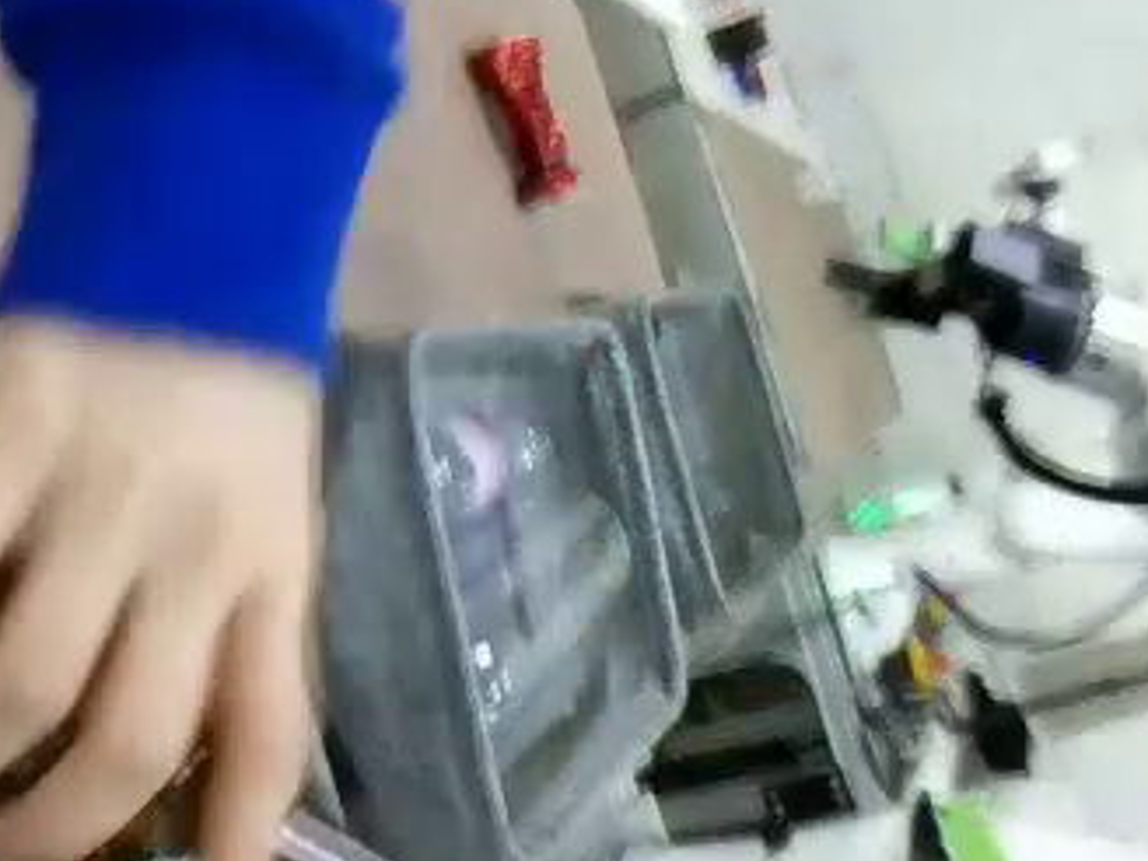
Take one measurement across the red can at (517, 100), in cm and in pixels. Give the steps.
Actual span ~ 12.8 cm
Endpoints: (500, 36), (545, 205)
Apparent span = sqrt((545 - 500)**2 + (205 - 36)**2) = 175 px
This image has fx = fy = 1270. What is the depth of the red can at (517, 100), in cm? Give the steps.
Distance = focal length * actual span / apparent span = 1270 * 12.8 / 175 = 92.9 cm
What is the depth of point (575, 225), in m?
0.991
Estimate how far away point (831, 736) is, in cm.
200.0
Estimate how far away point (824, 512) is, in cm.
207.5
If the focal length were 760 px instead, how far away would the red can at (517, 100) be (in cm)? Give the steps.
Distance = focal length * actual span / apparent span = 760 * 12.8 / 175 = 55.6 cm
